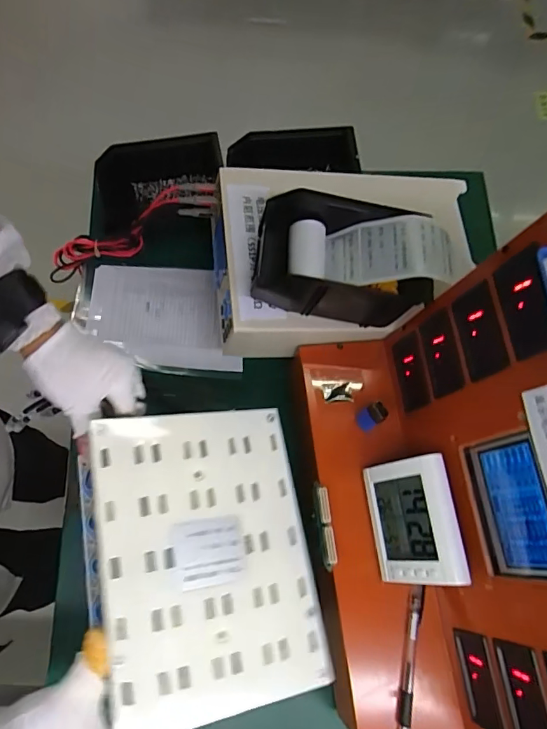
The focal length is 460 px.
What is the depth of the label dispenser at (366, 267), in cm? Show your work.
Edge pixels: (257, 232), (455, 273)
True span ≈ 21.7 cm
Apparent span = √((455 − 257)² + (273 − 232)²) = 202 px
Depth = focal length × true span / apparent span = 460 × 21.7 / 202 = 49.4 cm
